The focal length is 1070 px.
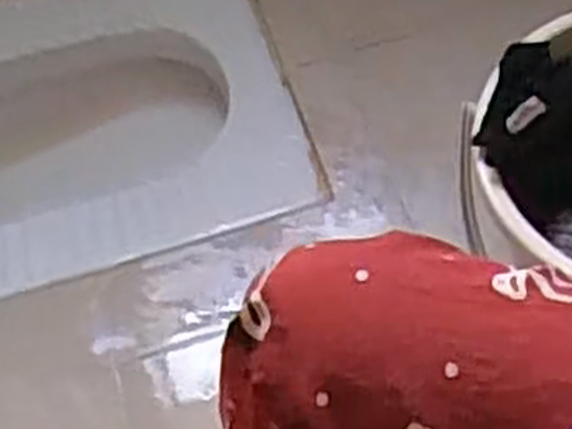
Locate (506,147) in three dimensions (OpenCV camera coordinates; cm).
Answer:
(15.6, -4.8, 74.9)

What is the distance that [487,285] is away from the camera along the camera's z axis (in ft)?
1.43

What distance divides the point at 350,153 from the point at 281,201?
0.280 feet

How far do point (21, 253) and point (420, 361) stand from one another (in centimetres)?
73.1

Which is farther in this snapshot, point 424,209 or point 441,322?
point 424,209

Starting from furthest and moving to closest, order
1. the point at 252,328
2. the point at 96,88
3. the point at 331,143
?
the point at 96,88, the point at 331,143, the point at 252,328

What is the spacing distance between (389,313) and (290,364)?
0.05 m

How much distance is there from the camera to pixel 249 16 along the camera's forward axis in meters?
1.15

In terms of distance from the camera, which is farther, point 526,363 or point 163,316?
point 163,316

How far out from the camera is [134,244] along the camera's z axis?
108.4 centimetres

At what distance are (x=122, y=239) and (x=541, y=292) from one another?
69.9 centimetres

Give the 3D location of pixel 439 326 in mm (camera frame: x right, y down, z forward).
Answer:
(61, 45, 423)

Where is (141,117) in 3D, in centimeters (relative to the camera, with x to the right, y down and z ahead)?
(-16.3, -11.1, 123.6)

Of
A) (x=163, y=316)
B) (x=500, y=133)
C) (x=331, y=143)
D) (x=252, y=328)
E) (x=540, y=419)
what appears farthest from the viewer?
(x=331, y=143)

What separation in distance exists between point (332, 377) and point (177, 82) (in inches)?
32.28

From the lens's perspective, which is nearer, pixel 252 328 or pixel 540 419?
pixel 540 419

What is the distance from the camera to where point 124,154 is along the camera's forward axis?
1.28m

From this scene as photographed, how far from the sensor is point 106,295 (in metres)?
1.00

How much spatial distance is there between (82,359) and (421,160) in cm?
37.0

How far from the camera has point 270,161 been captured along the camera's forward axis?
3.554 ft

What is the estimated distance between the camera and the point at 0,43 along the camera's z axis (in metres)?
1.22

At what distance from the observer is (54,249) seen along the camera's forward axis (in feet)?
3.56

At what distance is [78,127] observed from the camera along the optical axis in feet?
4.12
